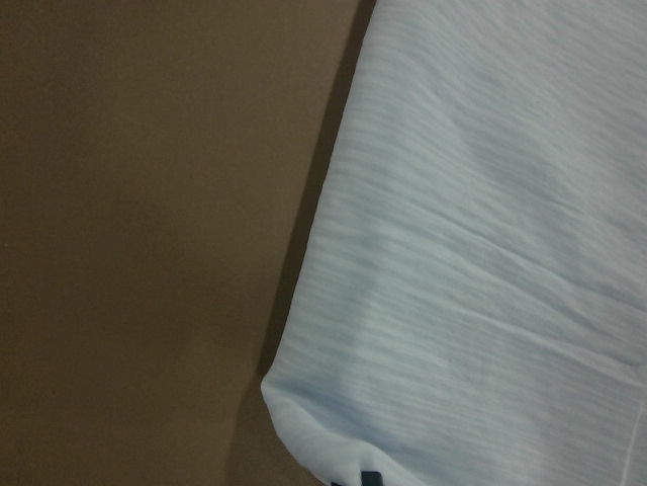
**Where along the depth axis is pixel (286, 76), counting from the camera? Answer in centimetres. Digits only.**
18

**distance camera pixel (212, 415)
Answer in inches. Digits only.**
7

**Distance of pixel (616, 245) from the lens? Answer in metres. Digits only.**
0.21

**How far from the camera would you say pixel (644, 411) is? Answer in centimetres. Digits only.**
21

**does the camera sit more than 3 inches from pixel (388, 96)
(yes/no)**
Yes

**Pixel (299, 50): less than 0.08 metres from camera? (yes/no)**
No

